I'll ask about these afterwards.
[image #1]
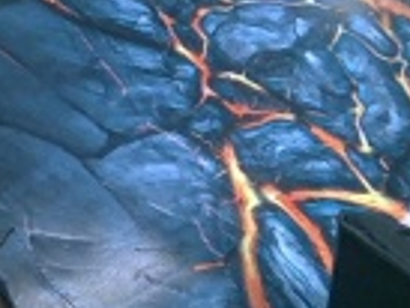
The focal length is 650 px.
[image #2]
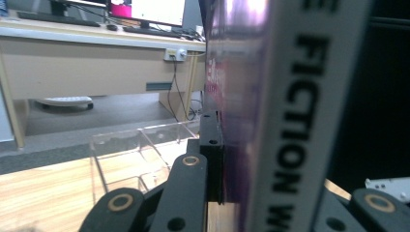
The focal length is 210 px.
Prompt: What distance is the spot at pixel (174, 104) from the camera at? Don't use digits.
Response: Seventy-seven inches.

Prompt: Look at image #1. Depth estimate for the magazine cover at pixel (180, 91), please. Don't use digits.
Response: Six inches.

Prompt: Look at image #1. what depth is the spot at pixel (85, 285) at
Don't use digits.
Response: Four inches.

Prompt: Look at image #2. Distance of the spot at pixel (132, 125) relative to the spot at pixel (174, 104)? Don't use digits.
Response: Seventeen inches.

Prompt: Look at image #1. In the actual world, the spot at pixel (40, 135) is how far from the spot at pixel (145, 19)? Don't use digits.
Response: Two inches.

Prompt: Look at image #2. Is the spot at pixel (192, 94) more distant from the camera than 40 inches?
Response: Yes.

